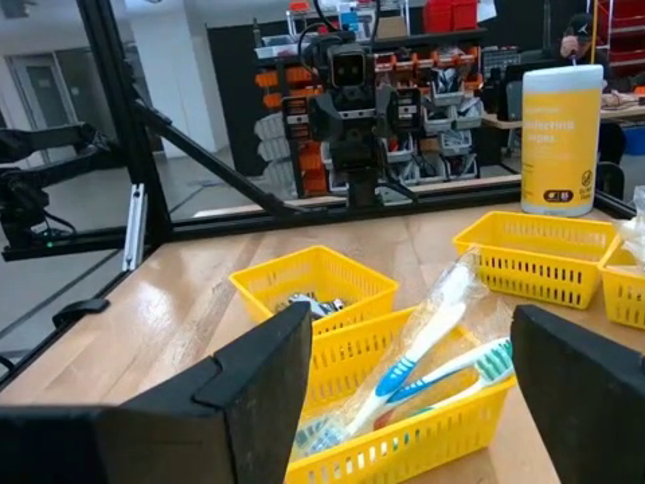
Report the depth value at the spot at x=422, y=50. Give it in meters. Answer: 2.176m
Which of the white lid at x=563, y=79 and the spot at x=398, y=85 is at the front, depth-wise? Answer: The white lid at x=563, y=79
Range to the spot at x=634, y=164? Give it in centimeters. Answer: 325.8cm
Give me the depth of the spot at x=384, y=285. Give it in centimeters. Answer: 39.3cm
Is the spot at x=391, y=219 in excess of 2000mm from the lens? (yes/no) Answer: No
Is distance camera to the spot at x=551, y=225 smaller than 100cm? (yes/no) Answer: Yes
